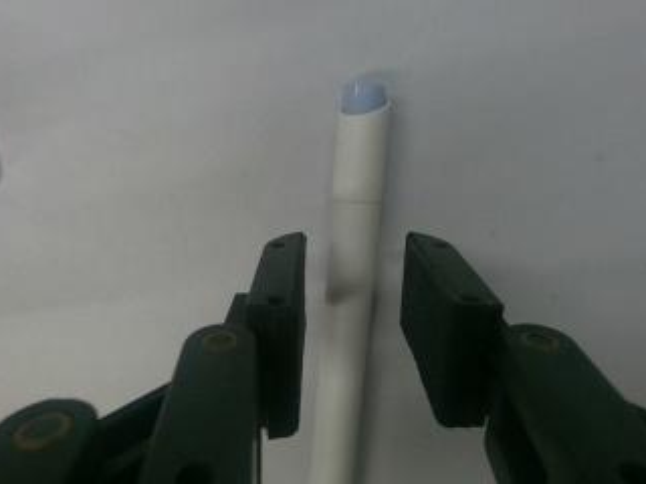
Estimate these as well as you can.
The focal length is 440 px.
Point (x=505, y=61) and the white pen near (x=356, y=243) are 6cm apart.
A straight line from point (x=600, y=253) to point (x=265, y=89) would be 9cm long.
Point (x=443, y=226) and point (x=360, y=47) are 5cm apart.
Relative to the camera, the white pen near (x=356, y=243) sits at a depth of 11cm.
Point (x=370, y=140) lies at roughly 10cm from the camera.
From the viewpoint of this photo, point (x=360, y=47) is 11cm away.
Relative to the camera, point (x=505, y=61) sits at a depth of 11cm.
